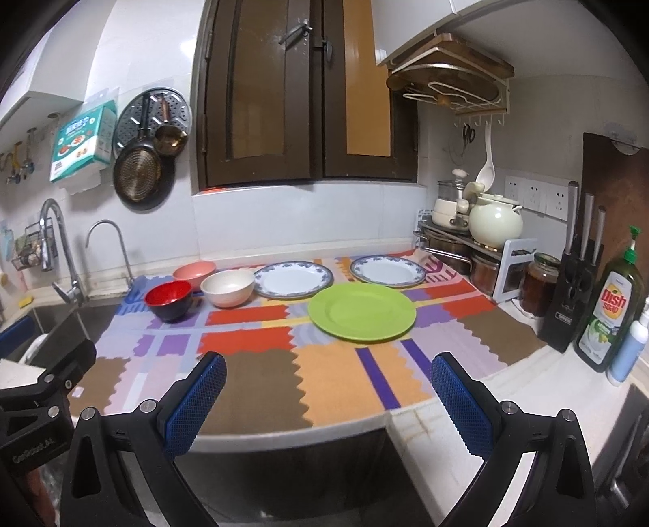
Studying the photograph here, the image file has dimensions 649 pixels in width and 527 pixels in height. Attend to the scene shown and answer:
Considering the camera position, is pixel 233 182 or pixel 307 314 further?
pixel 233 182

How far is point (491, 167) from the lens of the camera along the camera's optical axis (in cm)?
53.5

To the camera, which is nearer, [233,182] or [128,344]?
[128,344]

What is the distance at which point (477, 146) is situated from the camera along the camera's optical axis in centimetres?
57.0

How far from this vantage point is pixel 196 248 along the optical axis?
68.2 centimetres

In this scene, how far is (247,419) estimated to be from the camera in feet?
0.895

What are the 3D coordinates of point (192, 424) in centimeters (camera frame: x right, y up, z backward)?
(-5.0, -5.3, -7.0)

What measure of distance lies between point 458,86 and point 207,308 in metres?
0.805

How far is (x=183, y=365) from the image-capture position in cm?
35.3

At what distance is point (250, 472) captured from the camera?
296 millimetres

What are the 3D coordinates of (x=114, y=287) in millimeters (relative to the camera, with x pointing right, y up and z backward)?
(-719, -29, -615)

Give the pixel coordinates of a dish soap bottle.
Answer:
(609, 320)

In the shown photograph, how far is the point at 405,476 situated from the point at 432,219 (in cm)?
72.0

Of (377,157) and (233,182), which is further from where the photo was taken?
(377,157)

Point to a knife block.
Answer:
(572, 292)

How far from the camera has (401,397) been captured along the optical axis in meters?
0.306

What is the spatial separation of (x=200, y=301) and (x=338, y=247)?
438mm

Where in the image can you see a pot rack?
(467,247)

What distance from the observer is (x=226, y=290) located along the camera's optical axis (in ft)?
1.893

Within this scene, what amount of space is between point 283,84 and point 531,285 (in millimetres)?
832
